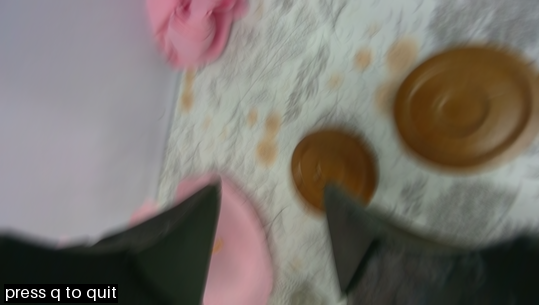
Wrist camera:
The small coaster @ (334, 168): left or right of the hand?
right

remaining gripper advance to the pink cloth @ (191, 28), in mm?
273

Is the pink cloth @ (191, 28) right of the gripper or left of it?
left

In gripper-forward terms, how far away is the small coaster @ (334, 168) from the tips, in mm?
113

